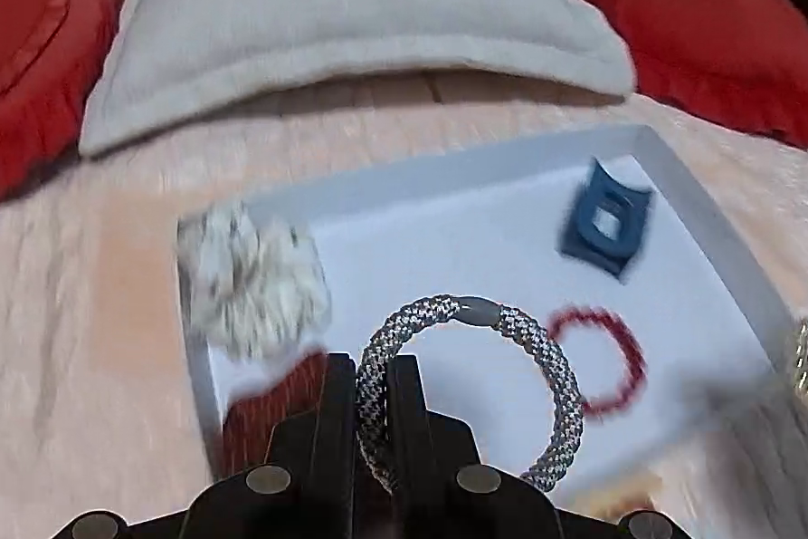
To be placed on the white tray seen at x=698, y=202, does the beige pillow seen at x=345, y=3 have to go down or up in the frame?
down
Is a finger opening of 0.09m wide enough for the cream scrunchie seen at x=250, y=274? Answer yes or no.
yes
With the white tray seen at x=698, y=202 as the reference, is the beige pillow seen at x=345, y=3 to its left or right in the image?
left
